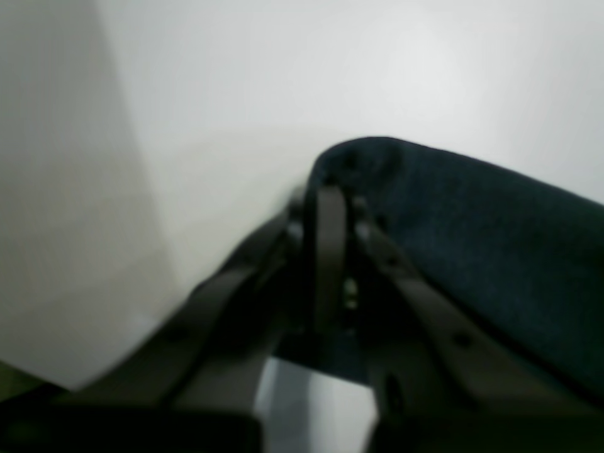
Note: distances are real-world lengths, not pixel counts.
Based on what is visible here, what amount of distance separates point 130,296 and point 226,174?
0.187 feet

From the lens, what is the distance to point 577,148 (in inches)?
4.70

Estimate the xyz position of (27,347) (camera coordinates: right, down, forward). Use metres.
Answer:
(-0.102, 0.045, 0.130)

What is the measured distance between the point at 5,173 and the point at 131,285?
61 mm

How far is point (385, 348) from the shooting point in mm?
81

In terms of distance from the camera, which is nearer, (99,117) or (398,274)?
(398,274)

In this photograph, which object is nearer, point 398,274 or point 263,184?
point 398,274

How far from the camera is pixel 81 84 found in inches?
4.95

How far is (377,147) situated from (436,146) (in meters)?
0.022

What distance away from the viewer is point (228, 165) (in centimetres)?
12.5

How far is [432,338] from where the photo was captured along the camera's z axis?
6.1 cm

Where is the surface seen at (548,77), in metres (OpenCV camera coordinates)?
(0.089, -0.054, 0.118)

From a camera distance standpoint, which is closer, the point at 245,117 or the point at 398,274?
the point at 398,274

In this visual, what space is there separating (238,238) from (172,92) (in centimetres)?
5.7

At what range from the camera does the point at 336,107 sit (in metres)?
0.122

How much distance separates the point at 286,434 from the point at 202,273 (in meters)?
0.069

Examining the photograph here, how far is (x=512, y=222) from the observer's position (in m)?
0.117

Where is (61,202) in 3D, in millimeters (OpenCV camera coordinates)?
(-87, -9, 128)

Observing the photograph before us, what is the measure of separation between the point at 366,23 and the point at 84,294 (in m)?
0.141

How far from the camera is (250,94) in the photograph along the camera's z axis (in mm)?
123

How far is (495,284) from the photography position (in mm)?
120
